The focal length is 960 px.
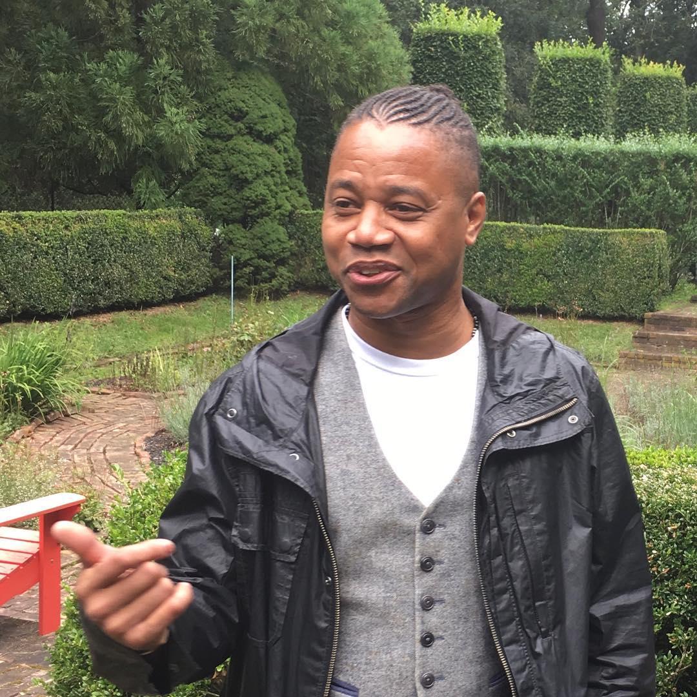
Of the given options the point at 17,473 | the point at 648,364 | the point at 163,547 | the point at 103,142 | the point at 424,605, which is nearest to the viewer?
the point at 163,547

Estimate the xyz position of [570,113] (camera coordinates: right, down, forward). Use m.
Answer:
(5.43, -5.75, 23.44)

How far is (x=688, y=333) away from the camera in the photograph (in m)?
14.4

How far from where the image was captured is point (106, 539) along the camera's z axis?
3.57 metres

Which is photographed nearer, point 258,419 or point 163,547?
point 163,547

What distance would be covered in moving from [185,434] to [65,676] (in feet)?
15.4

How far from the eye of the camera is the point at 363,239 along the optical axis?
1.56 meters

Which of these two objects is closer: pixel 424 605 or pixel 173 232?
pixel 424 605

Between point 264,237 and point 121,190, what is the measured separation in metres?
3.17

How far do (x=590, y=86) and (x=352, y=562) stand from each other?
2361 cm

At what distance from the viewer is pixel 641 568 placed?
5.42 ft

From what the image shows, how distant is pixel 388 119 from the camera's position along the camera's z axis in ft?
5.26

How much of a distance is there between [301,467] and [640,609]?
0.64 m

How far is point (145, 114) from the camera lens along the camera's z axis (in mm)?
16016

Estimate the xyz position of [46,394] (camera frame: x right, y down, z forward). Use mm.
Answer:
(-2725, 417, 8641)

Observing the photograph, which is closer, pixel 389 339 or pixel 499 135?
pixel 389 339

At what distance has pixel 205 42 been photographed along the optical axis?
16578 millimetres

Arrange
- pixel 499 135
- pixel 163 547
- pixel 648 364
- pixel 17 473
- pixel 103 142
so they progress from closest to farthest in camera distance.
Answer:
pixel 163 547 < pixel 17 473 < pixel 648 364 < pixel 103 142 < pixel 499 135

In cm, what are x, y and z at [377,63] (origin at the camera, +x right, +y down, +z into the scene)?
(57, -563, 1889)

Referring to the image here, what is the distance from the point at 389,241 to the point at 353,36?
18074 mm

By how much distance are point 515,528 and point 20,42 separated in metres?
16.8

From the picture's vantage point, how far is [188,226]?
17234mm

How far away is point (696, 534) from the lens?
3137mm
